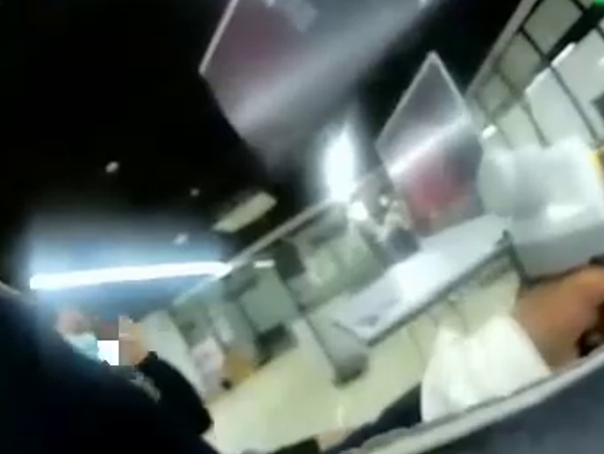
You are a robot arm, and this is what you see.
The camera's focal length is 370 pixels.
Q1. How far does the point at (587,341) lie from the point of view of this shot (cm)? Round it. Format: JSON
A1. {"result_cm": 18}

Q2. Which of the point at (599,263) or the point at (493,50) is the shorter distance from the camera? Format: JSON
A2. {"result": "point at (599,263)"}

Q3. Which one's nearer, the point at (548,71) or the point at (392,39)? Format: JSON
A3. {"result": "point at (392,39)"}

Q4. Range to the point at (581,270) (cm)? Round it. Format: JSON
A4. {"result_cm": 17}

